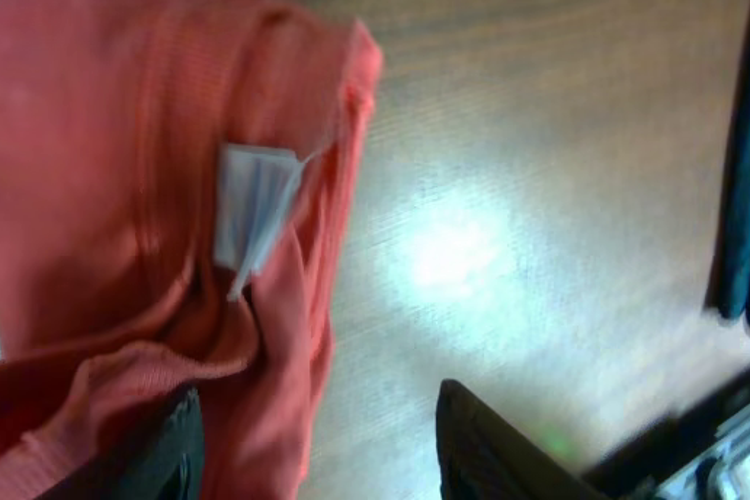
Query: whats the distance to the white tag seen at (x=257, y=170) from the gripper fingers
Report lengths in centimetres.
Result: 8.4 cm
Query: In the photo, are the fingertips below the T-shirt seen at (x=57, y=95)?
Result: yes
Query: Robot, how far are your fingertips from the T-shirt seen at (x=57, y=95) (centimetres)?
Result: 13.2 cm
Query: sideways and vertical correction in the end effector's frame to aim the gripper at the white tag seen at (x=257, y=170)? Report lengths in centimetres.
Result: 2.1 cm to the left, then 2.4 cm up
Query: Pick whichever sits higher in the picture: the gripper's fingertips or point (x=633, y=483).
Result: the gripper's fingertips
